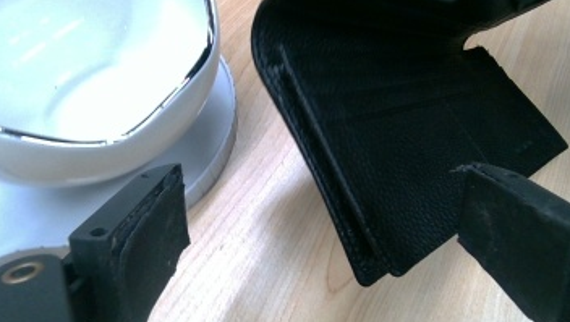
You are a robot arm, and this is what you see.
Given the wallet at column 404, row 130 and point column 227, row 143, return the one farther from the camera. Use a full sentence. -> Depth comparison of the wallet at column 404, row 130 and point column 227, row 143: the farther is point column 227, row 143.
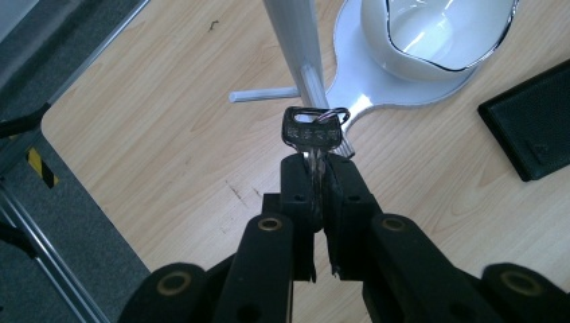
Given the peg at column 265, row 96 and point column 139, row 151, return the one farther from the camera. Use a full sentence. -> Depth comparison of the peg at column 265, row 96 and point column 139, row 151: the farther is point column 139, row 151.
